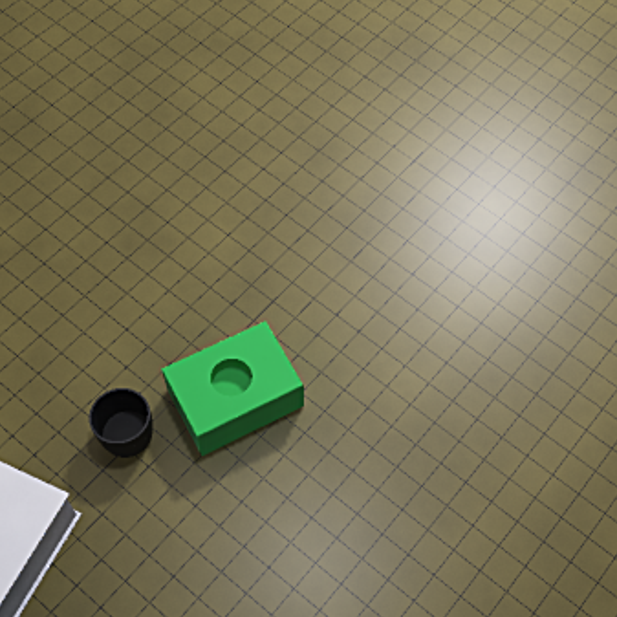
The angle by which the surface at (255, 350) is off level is 0°.
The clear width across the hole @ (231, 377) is 2.3 centimetres.
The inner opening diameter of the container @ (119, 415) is 3.1 centimetres.
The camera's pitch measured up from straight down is 29°.
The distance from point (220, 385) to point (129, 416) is 5.7 centimetres.
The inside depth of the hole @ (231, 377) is 1.1 centimetres.
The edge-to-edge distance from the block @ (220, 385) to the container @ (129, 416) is 1.5 centimetres.
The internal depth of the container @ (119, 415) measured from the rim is 2.5 centimetres.
